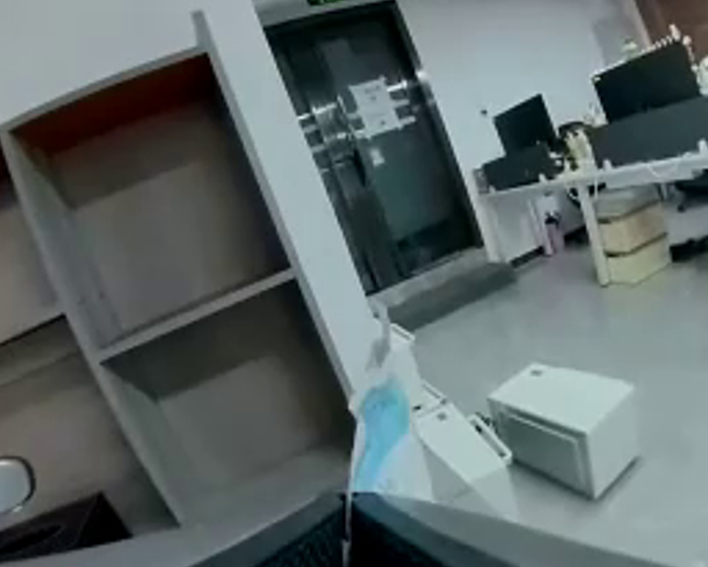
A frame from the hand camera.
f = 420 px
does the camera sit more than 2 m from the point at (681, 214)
yes
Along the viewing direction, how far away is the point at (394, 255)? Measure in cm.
353.1 cm
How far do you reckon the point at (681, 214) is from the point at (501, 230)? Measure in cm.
159.8 cm
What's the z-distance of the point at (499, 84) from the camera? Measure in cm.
349.5 cm
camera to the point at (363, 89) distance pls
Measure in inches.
131.2 in
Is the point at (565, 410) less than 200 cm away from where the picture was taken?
yes
